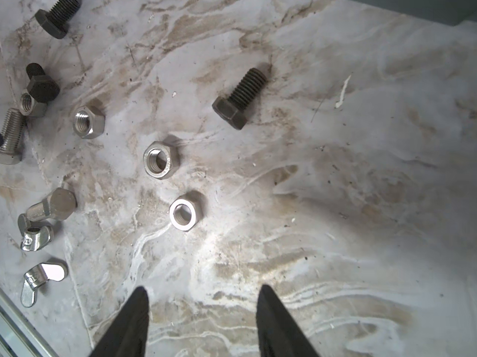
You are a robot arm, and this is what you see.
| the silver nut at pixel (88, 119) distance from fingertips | 17 cm |
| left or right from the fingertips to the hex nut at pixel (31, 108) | left |
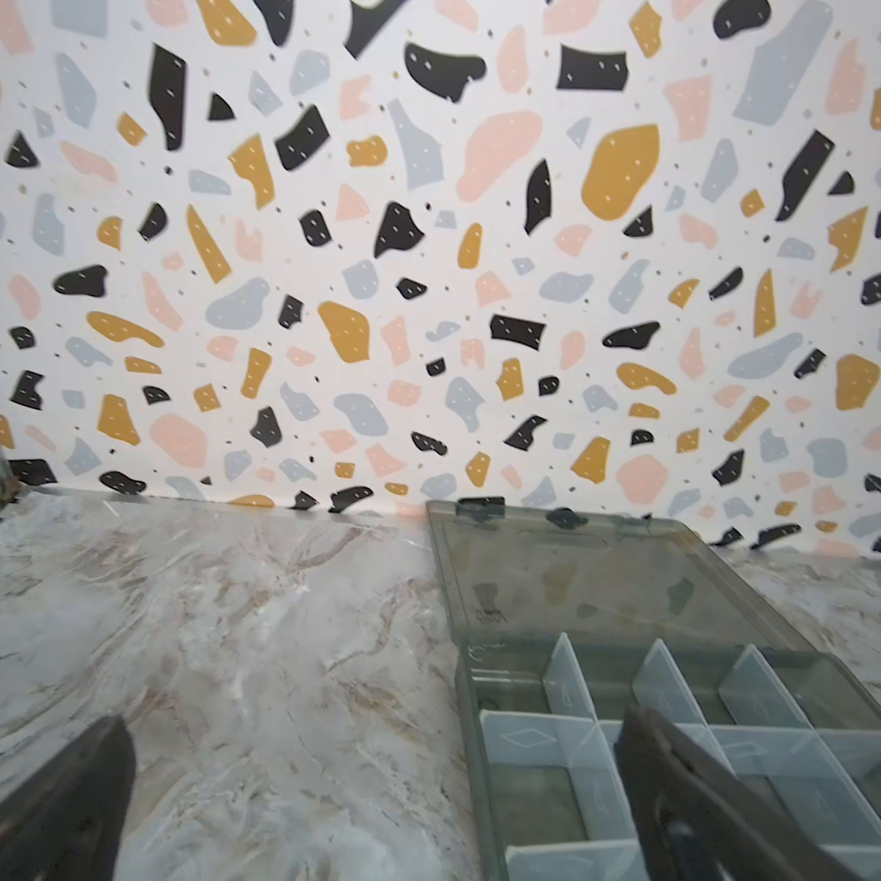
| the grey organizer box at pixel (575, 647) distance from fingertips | 32 cm |
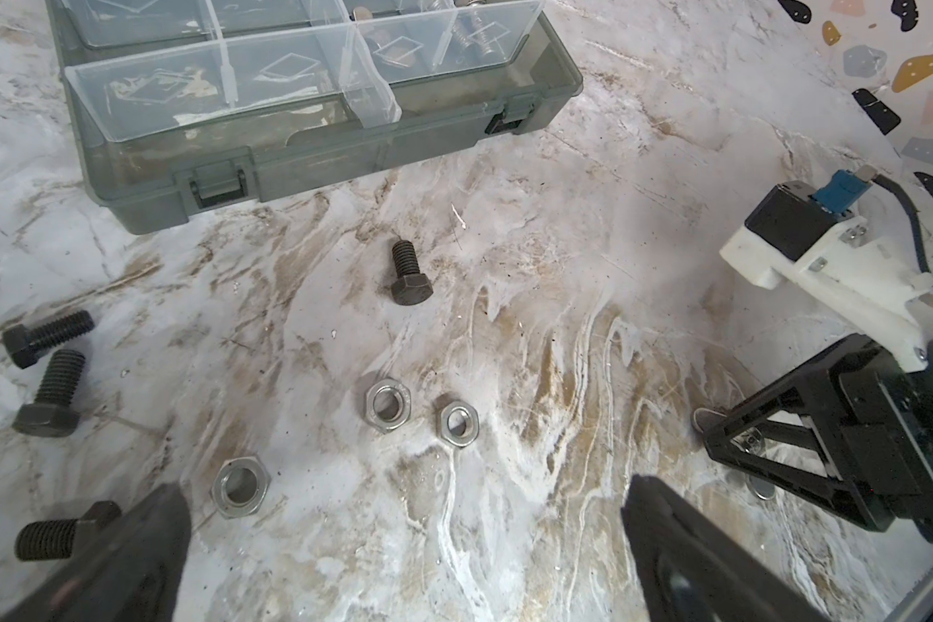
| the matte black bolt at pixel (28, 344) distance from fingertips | 20 cm |
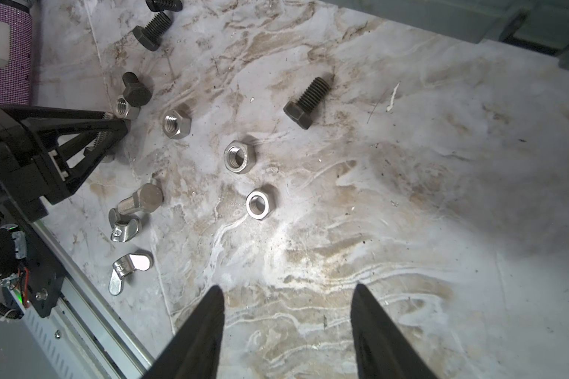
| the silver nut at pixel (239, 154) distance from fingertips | 14 cm |
